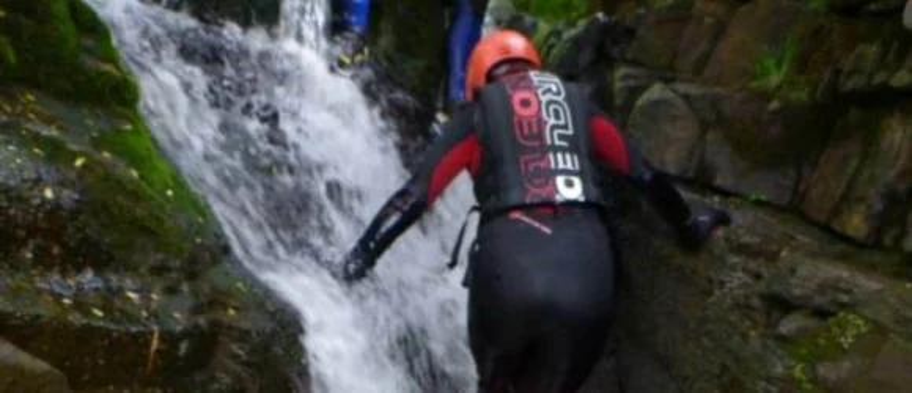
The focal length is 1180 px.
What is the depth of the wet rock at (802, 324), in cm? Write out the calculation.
Edge pixels: (775, 332), (820, 319)
Actual span ≈ 21.3 cm
Span in the image = sqrt((820 - 775)^2 + (332 - 319)^2) = 47 px
Distance = focal length * actual span / span in the image = 1180 * 21.3 / 47 = 534.8 cm
